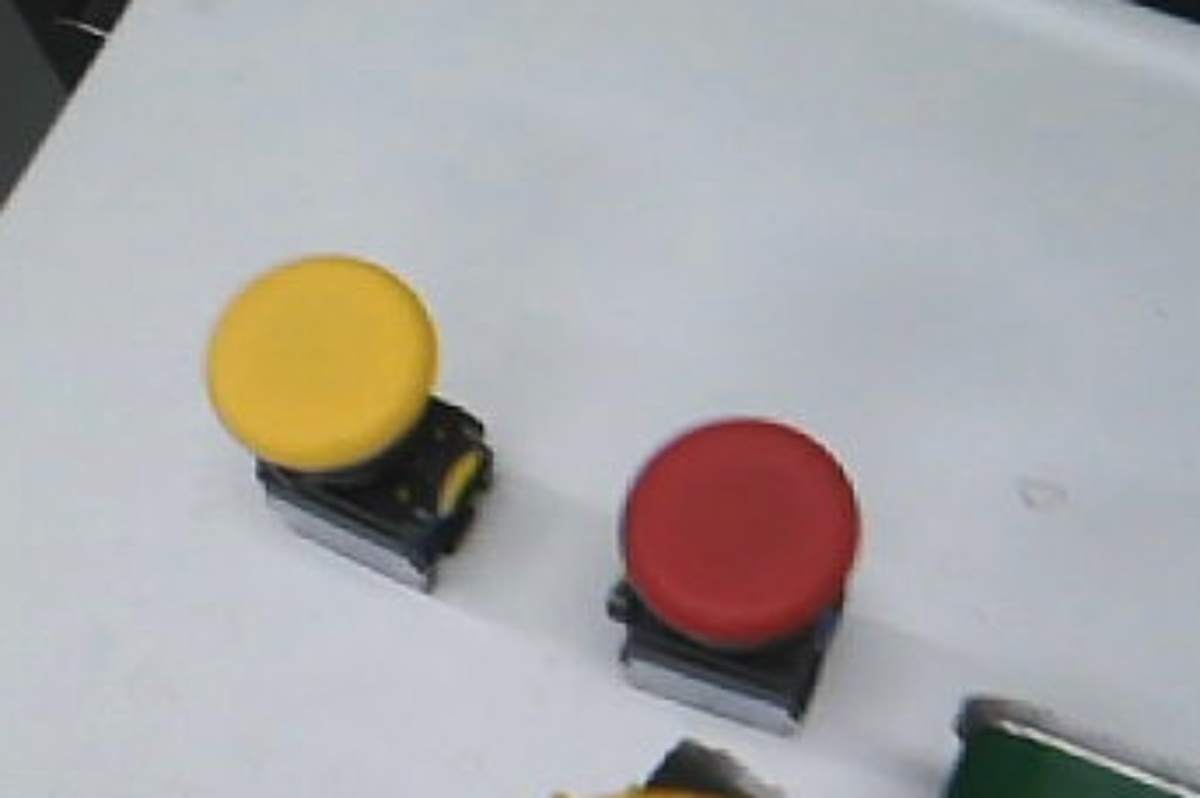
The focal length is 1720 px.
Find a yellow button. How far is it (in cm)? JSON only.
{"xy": [323, 351], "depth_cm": 28.3}
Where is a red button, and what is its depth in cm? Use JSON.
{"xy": [743, 519], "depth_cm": 27.1}
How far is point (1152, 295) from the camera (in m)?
0.36
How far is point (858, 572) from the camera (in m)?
0.35
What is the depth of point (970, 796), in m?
0.27
